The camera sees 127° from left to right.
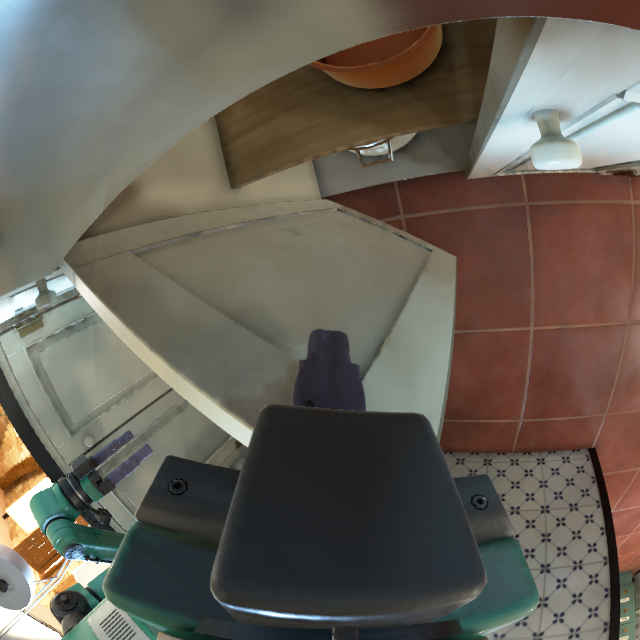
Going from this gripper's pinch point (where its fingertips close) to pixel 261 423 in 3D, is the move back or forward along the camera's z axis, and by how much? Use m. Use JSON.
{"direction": "back", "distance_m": 0.124}

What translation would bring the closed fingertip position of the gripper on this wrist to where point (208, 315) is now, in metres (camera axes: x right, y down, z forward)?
(-0.080, -0.016, 0.018)

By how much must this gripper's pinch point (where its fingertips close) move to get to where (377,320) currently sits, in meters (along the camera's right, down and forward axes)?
(0.048, -0.013, 0.092)

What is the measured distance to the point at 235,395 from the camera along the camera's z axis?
0.461ft

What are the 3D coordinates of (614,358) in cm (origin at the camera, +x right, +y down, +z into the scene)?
(85.5, 11.2, 52.1)

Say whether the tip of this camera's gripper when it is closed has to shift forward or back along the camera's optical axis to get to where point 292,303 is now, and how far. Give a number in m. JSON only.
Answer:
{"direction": "forward", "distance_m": 0.074}

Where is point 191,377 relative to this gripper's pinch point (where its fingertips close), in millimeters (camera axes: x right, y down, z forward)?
(-72, 17, -28)

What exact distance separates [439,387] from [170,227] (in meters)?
0.32

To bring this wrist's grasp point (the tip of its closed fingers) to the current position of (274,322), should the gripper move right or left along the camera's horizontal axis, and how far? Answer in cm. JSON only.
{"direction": "left", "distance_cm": 3.8}

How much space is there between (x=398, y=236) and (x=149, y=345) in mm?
559

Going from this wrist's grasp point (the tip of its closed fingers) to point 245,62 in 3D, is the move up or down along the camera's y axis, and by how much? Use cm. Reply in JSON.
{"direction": "up", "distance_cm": 6.7}

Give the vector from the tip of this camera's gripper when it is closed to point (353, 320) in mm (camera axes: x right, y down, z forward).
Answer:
(24, -13, 80)

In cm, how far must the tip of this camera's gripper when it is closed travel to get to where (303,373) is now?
5.2

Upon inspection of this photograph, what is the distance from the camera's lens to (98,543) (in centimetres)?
26.9

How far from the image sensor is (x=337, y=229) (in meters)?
0.49

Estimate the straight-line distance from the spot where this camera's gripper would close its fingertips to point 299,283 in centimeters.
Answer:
12.0

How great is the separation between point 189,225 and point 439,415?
324 mm

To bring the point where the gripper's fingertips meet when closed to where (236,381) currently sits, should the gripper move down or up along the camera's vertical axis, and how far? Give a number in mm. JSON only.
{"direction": "down", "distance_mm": 20}

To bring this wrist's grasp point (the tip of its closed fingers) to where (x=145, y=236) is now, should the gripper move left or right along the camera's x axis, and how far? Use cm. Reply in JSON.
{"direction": "left", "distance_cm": 18.8}

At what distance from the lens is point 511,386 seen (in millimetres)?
715
